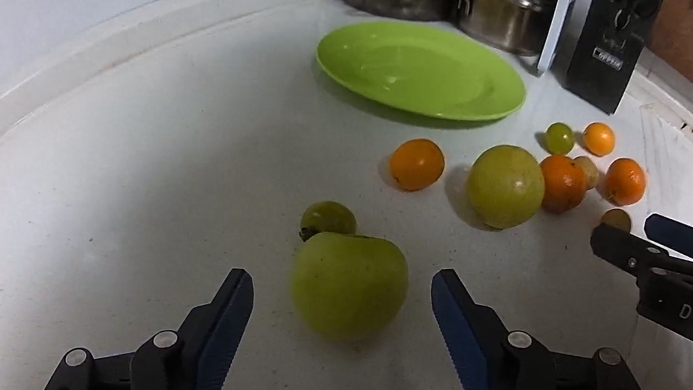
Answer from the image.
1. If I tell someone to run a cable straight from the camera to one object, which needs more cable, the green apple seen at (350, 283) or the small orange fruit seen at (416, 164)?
the small orange fruit
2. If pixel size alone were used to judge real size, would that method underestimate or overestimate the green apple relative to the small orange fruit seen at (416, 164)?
overestimate
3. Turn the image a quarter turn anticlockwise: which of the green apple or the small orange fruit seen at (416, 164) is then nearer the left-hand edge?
the small orange fruit
